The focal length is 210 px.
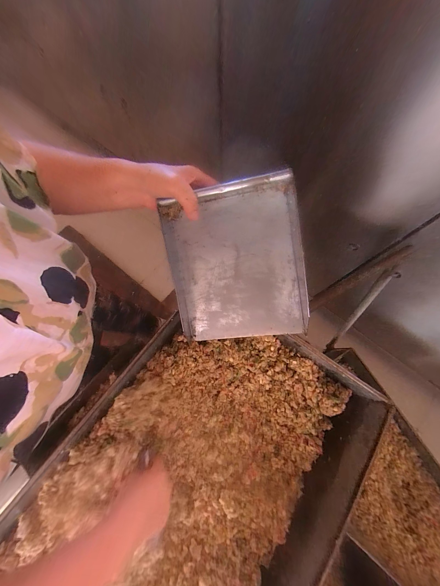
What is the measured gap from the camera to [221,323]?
0.397 m

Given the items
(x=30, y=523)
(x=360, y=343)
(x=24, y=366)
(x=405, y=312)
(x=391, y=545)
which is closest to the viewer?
(x=24, y=366)

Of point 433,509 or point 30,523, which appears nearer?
point 30,523

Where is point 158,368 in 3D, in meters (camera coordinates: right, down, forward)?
(-0.134, 0.167, 0.451)

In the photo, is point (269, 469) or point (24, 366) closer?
point (24, 366)

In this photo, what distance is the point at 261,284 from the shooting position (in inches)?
14.29

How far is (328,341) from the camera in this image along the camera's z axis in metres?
1.047

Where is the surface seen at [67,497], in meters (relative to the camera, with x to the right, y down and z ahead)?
(-0.260, 0.348, 0.349)

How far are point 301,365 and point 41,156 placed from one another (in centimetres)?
59.9

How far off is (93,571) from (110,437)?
6.76 inches

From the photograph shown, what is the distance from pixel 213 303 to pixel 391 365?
1.336m

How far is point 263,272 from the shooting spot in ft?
1.170

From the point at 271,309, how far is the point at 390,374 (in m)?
1.301

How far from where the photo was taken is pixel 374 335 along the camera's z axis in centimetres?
116.9

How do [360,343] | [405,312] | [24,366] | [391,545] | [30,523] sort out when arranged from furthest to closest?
1. [360,343]
2. [405,312]
3. [391,545]
4. [30,523]
5. [24,366]

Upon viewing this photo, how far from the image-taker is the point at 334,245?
2.636 feet

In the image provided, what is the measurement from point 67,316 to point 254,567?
1.769ft

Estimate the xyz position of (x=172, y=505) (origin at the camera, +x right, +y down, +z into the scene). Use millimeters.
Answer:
(-89, 401, 388)

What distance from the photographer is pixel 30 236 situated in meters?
0.229

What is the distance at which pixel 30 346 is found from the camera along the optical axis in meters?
0.208

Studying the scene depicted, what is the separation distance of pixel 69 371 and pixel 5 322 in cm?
12.8

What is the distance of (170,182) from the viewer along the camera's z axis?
0.267 m

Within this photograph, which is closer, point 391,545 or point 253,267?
point 253,267
